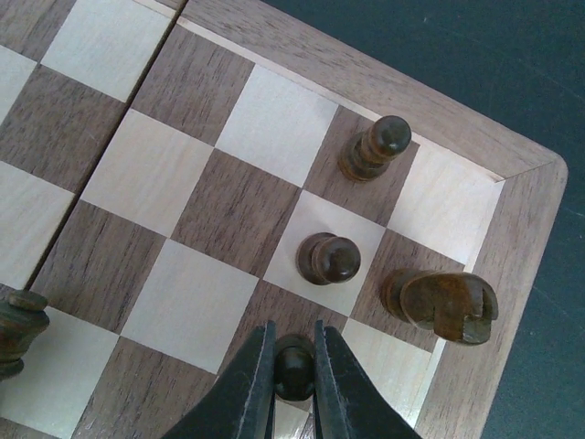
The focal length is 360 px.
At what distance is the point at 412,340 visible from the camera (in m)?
0.113

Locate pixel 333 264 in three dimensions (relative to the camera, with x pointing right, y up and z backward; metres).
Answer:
(0.009, -0.010, -0.085)

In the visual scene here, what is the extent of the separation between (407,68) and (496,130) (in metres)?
0.047

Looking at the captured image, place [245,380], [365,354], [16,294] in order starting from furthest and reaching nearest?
[365,354] → [16,294] → [245,380]

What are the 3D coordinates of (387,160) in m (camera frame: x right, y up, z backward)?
(0.025, 0.017, -0.097)

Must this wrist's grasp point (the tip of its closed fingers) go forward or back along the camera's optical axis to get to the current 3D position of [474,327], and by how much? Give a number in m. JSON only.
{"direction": "back", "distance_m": 0.017}

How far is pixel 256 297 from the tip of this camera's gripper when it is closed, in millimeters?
20

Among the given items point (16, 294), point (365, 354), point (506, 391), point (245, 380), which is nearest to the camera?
point (245, 380)

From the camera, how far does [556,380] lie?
0.144 m

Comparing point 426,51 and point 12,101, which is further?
point 426,51

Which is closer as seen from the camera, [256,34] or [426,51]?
[256,34]

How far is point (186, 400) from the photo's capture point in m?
0.102

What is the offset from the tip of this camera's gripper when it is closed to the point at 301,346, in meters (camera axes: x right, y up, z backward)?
(0.001, -0.004, -0.011)

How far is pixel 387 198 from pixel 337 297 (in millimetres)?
36

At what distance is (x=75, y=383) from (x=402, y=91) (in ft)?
0.439

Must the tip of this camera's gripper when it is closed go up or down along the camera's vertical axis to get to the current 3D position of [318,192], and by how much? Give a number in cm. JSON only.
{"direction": "up", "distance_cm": 4.2}

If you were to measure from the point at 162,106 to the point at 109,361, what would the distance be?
76 mm

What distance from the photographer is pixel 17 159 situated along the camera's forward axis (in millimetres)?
102

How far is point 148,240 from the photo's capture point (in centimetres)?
10.5

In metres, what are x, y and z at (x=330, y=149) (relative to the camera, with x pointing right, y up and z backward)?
(0.012, 0.023, -0.115)

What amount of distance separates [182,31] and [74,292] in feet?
0.279

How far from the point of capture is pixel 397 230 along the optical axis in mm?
116

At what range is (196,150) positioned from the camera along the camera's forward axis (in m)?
0.109

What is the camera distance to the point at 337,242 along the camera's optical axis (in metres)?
0.086

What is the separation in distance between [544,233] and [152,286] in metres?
0.130

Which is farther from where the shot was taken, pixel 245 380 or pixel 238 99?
pixel 238 99

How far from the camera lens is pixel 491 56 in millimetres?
154
